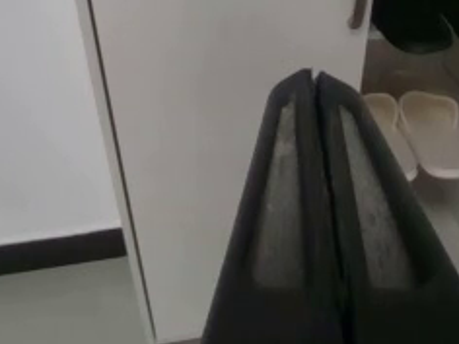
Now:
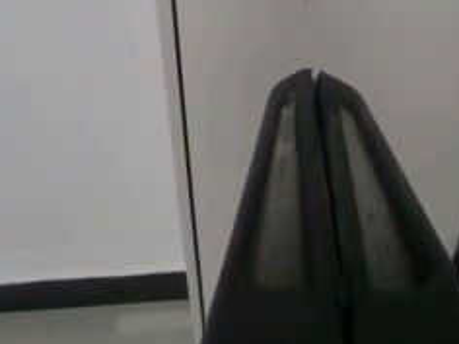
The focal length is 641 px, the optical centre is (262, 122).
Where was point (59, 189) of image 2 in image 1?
out of view
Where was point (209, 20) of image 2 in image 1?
out of view
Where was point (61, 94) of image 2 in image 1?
out of view
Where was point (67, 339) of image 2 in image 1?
[16, 301]
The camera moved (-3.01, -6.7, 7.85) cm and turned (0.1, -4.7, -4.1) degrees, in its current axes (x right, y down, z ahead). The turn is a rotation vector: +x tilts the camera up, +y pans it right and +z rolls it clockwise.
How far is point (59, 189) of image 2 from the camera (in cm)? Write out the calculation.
Same point in image 1: out of view, so can't triangulate
Depth by eye ≈ 83.4 cm
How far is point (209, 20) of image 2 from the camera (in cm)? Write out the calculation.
Same point in image 1: out of view, so can't triangulate
Depth by eye ≈ 38.0 cm
